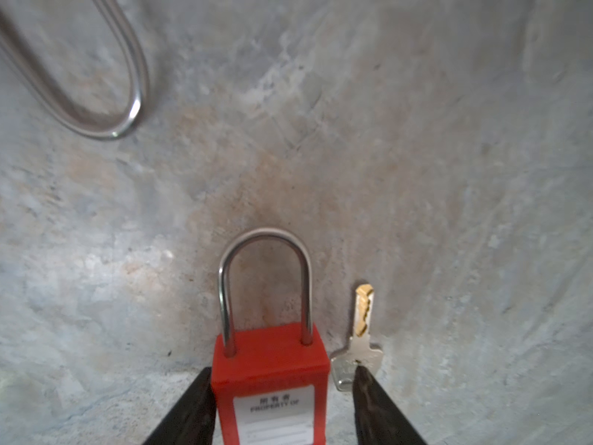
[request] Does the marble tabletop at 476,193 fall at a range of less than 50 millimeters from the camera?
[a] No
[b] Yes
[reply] a
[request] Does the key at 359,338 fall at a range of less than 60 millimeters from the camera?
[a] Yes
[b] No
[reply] b
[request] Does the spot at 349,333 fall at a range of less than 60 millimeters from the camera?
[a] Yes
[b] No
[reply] b
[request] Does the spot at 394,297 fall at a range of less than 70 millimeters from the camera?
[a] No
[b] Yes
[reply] a
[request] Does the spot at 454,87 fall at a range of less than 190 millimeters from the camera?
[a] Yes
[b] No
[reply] a
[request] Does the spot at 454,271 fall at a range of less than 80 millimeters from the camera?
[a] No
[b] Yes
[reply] a
